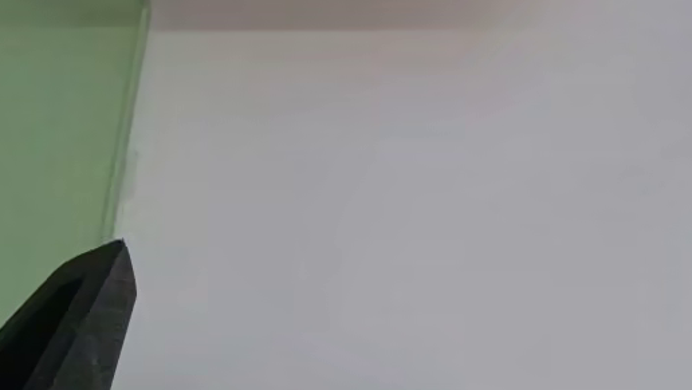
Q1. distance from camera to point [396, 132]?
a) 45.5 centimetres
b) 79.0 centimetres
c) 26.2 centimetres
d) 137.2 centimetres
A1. a) 45.5 centimetres

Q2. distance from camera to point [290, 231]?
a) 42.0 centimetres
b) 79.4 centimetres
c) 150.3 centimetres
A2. a) 42.0 centimetres

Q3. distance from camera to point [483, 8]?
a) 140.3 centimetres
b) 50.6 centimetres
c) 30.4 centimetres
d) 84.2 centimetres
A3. b) 50.6 centimetres

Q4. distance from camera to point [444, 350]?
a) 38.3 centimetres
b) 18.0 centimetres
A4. a) 38.3 centimetres

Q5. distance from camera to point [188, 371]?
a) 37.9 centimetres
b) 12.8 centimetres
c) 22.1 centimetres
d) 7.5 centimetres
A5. a) 37.9 centimetres

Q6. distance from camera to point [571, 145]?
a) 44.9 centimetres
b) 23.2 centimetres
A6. a) 44.9 centimetres

